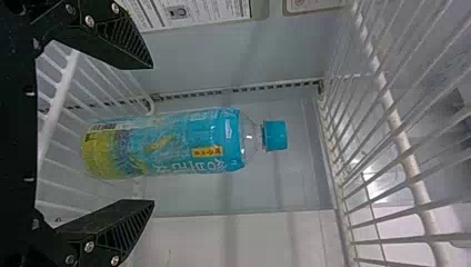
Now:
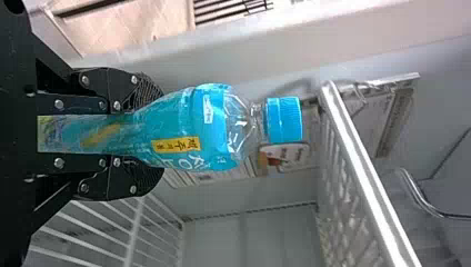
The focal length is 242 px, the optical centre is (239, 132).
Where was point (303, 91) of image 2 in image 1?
out of view
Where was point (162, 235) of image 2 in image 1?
[122, 103]
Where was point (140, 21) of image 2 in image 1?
out of view
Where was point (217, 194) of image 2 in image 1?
[196, 52]
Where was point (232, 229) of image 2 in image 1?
hidden
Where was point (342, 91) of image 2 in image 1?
out of view
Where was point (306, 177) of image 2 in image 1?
[318, 29]
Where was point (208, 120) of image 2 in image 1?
moved
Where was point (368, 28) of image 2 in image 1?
out of view
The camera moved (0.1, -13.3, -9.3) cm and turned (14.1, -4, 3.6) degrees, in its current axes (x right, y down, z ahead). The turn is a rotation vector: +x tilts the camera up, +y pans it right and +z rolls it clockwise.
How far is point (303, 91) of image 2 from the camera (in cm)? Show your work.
In image 1: out of view, so can't triangulate
Estimated depth ≈ 26.0 cm
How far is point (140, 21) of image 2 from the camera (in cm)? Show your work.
In image 1: out of view, so can't triangulate
Estimated depth ≈ 164.6 cm
